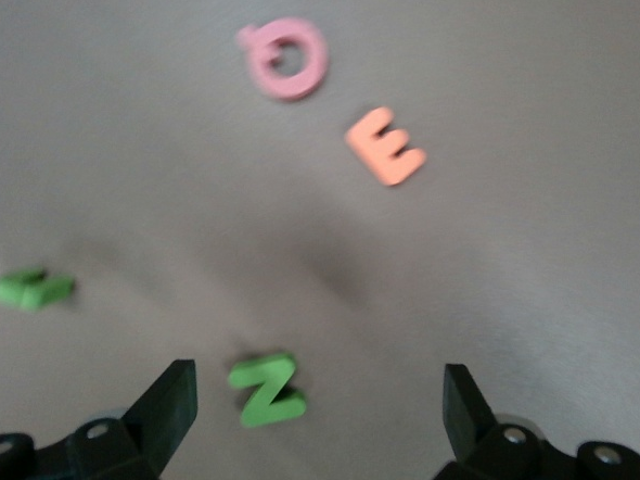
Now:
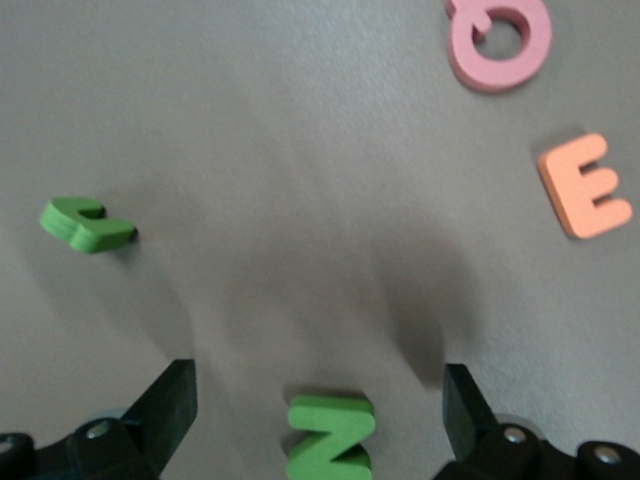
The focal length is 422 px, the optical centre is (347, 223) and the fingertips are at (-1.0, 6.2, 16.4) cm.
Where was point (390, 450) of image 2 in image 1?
[316, 381]
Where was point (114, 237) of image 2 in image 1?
[57, 290]
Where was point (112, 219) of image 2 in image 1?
[52, 277]
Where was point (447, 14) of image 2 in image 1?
[246, 54]
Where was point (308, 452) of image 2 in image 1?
[253, 402]
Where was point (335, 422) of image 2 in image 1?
[266, 374]
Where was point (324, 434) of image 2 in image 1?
[261, 385]
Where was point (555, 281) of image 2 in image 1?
[390, 220]
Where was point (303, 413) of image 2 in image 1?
[240, 374]
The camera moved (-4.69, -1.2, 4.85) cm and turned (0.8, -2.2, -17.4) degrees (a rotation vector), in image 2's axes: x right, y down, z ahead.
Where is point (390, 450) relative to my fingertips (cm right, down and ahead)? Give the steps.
In image 1: (316, 381)
Lens distortion: small
With the camera's turn undone = (316, 381) rotated by (-0.8, 2.2, 17.4) degrees = (285, 373)
Disparity in x = 285 - 390 = -105 px
Pixels from centre = 285 - 347 = -62 px
Depth = (focal length · move right - pixels from centre · move ahead) / disparity = (422 · (-4.69) - (-62) · 4.85) / (-105) = (-1979.18 - (-300.7)) / (-105) = -1678.48 / (-105) = 16.0 cm
Right of the camera = (x - centre x) · depth / focal length = (390 - 347) · 16.0 / 422 = 1.6 cm
Down from the camera = (y - centre y) · depth / focal length = (450 - 223) · 16.0 / 422 = 8.6 cm
From the fingertips = (right, down, depth) - fingertips = (1.6, 8.6, 16.0) - (-1.0, 6.2, 16.4) = (2.6, 2.4, -0.4) cm
If I closed now, would that point be between the fingertips? no
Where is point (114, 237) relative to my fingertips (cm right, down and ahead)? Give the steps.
In image 1: (57, 290)
Lens distortion: small
With the camera's turn undone = (57, 290) rotated by (-0.8, 2.2, 17.4) degrees = (72, 209)
Disparity in x = 72 - 114 = -42 px
Pixels from centre = 72 - 347 = -275 px
Depth = (focal length · move right - pixels from centre · move ahead) / disparity = (422 · (-4.69) - (-275) · 4.85) / (-42) = (-1979.18 - (-1333.75)) / (-42) = -645.43 / (-42) = 15.4 cm
Right of the camera = (x - centre x) · depth / focal length = (114 - 347) · 15.4 / 422 = -8.5 cm
Down from the camera = (y - centre y) · depth / focal length = (237 - 223) · 15.4 / 422 = 0.5 cm
From the fingertips = (right, down, depth) - fingertips = (-8.5, 0.5, 15.4) - (-1.0, 6.2, 16.4) = (-7.5, -5.7, -1.0) cm
If I closed now, would that point be between the fingertips? no
